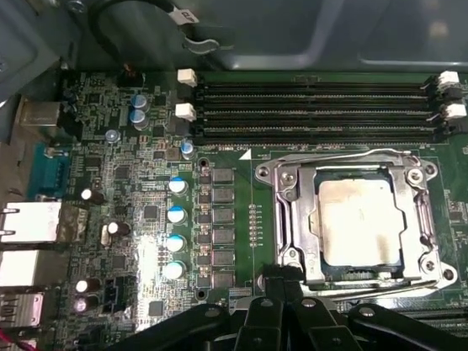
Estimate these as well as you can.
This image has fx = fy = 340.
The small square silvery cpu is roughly 5cm across.
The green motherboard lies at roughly 18cm from the camera.
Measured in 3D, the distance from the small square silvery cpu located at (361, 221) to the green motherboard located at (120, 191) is 13cm.
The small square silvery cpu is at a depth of 17cm.
